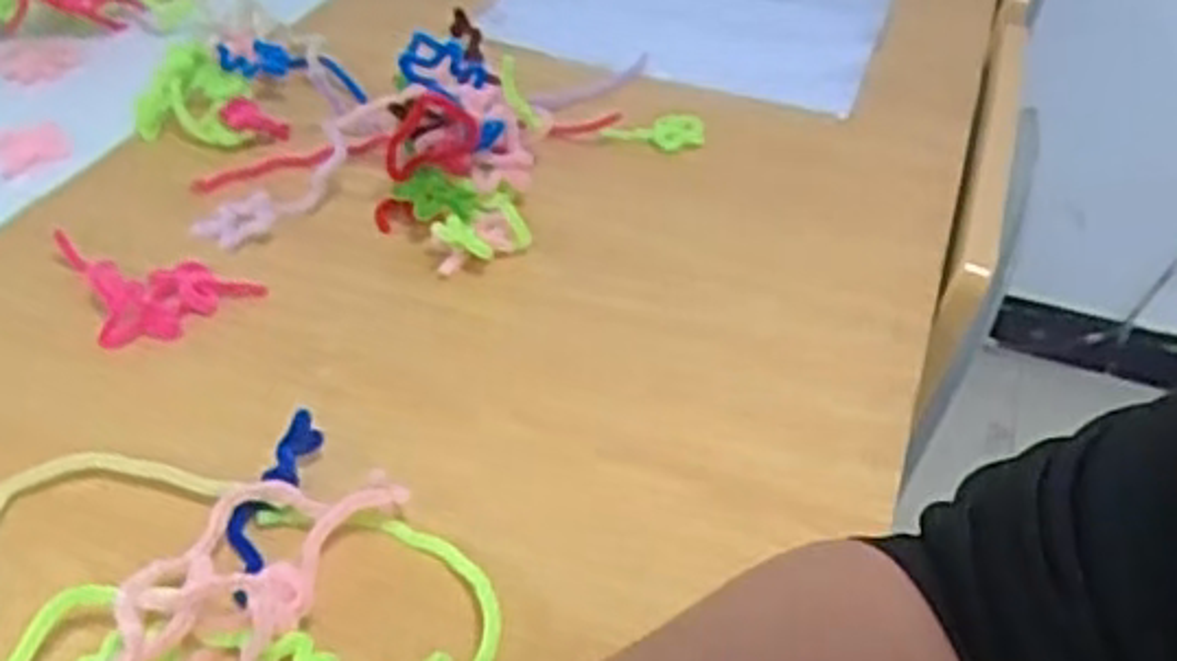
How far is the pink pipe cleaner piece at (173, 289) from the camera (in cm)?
67.8
